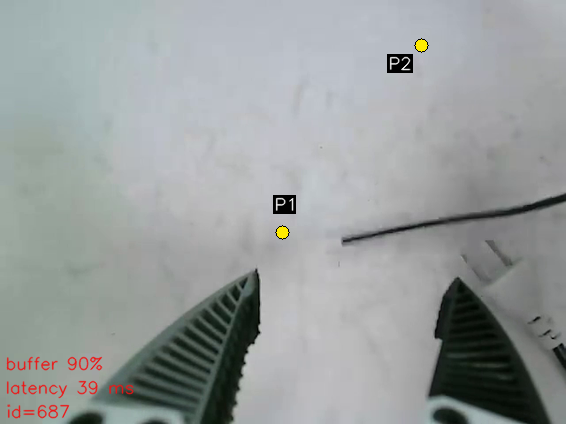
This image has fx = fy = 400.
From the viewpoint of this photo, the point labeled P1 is 17.4 cm away.
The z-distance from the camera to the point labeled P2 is 18.3 cm.
